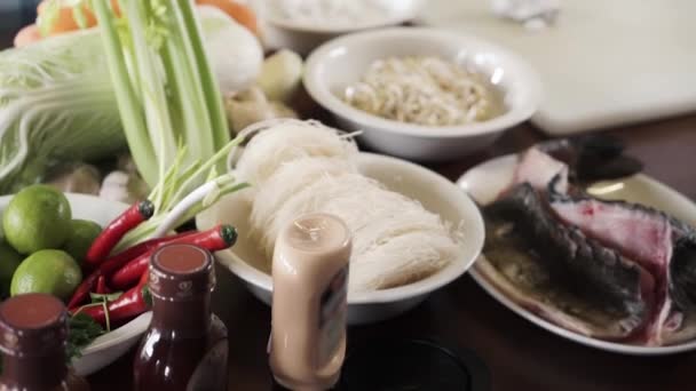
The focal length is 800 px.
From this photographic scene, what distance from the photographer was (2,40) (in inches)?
52.9

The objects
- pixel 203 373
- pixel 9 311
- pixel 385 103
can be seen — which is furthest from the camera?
pixel 385 103

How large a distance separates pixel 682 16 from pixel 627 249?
1.10m

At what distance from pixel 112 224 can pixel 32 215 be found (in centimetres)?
7

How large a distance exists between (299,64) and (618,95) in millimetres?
536

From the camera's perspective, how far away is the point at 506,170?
3.50 feet

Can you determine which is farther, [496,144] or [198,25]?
[496,144]

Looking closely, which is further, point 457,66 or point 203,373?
point 457,66

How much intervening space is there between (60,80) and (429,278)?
20.6 inches

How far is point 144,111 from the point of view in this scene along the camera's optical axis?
0.97m

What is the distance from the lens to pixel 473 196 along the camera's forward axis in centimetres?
103

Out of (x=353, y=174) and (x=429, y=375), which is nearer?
(x=429, y=375)

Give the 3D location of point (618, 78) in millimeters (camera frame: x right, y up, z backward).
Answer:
(479, 207, -1415)

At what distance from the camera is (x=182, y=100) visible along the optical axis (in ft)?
3.17

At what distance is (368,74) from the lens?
1.27m

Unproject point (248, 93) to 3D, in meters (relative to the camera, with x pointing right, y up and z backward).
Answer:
(-0.14, 0.14, -1.12)

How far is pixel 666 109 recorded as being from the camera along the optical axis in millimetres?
1315

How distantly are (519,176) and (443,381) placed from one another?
39 centimetres

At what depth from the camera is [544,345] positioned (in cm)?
84

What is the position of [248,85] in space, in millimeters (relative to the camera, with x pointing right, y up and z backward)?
(-138, 154, -1112)

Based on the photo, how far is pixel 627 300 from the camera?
33.2 inches

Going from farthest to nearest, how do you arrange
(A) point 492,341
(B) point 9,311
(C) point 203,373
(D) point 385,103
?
(D) point 385,103
(A) point 492,341
(C) point 203,373
(B) point 9,311

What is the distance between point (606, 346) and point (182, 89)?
559 millimetres
